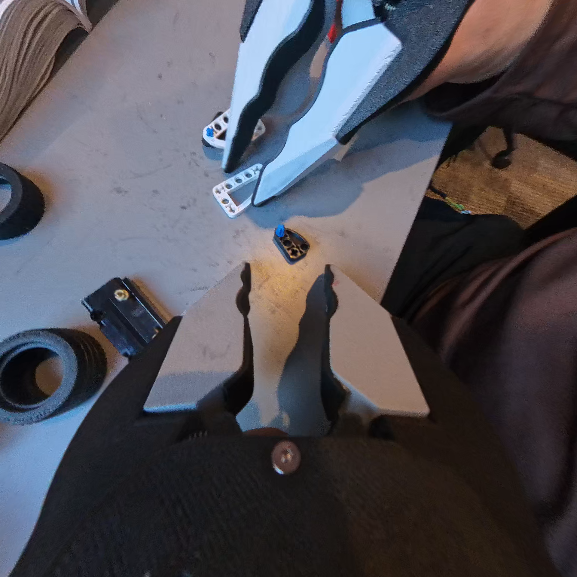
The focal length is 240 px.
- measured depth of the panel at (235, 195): 7in
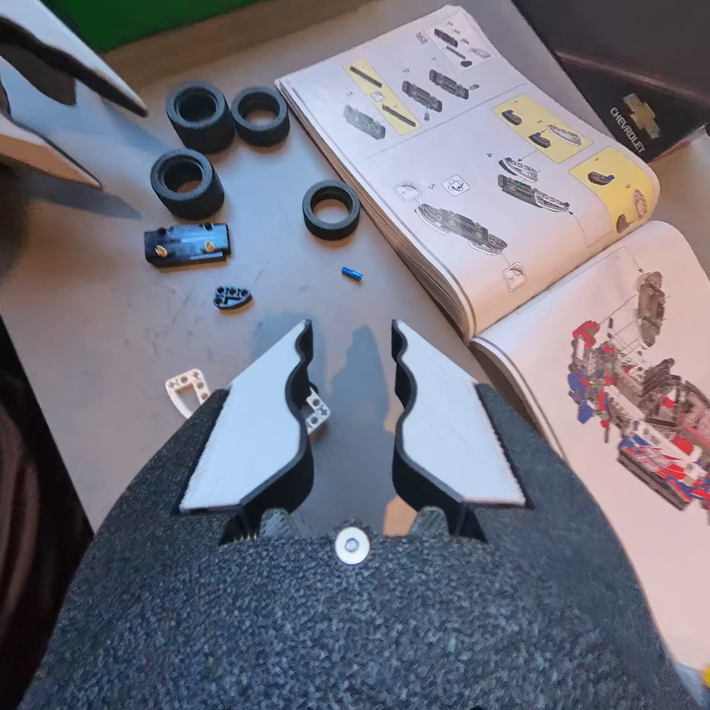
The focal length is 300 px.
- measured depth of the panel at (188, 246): 8in
